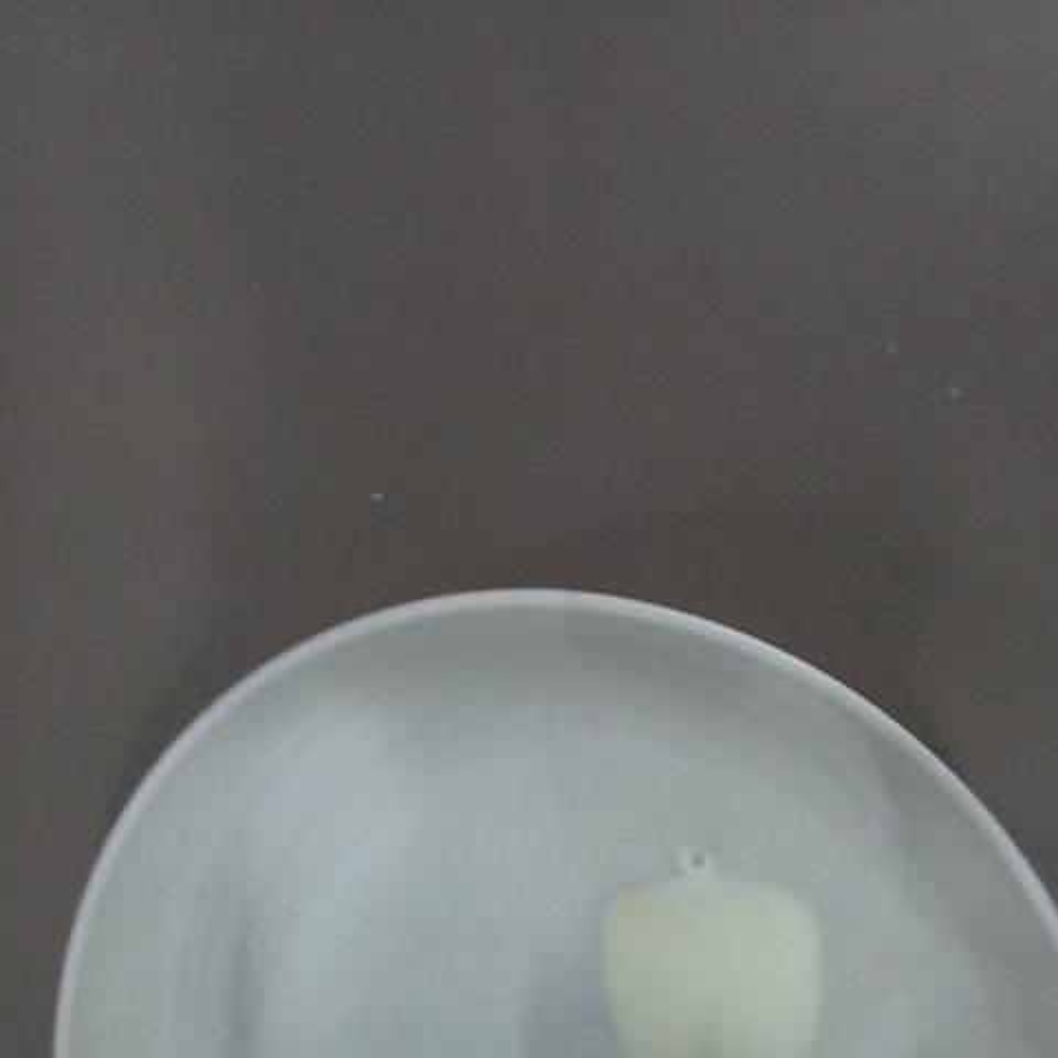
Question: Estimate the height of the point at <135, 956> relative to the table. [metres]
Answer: Roughly 0.019 meters.

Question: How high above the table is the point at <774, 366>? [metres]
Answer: Roughly 0.000 meters.

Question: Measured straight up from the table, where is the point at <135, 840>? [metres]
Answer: Roughly 0.017 meters.

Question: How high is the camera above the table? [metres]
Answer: Roughly 0.230 meters.

